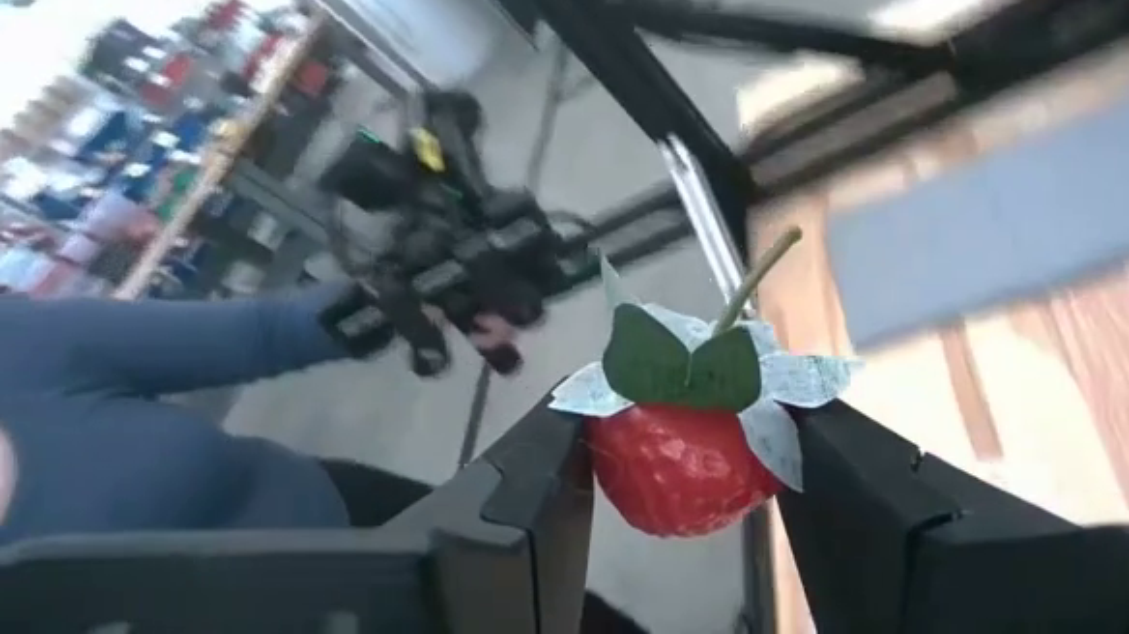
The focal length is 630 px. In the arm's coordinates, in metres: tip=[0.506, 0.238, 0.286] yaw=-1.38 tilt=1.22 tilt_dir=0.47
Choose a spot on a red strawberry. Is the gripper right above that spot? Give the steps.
Red strawberry: pixel (673, 464)
Going straight down, the gripper lands at: (679, 396)
Gap right in the picture ~ 0.005 m
Gap up in the picture ~ -0.020 m
Picture right, in the arm's axes = (cos(yaw), sin(yaw)) = (cos(-1.38), sin(-1.38)) = (0.190, -0.982)
Picture up, in the arm's axes = (-sin(yaw), cos(yaw)) = (0.982, 0.190)
Move = gap right * picture right + gap up * picture up = 0.005 * (0.190, -0.982) + (-0.020) * (0.982, 0.190) = (-0.019, -0.009) m
Target = tip + move = (0.506, 0.238) + (-0.019, -0.009) = (0.487, 0.229) m
Length of the move = sqrt((-0.019)**2 + (-0.009)**2) = 0.021 m
Lined up (within 0.02 m)? 0.021 >= 0.02, so no
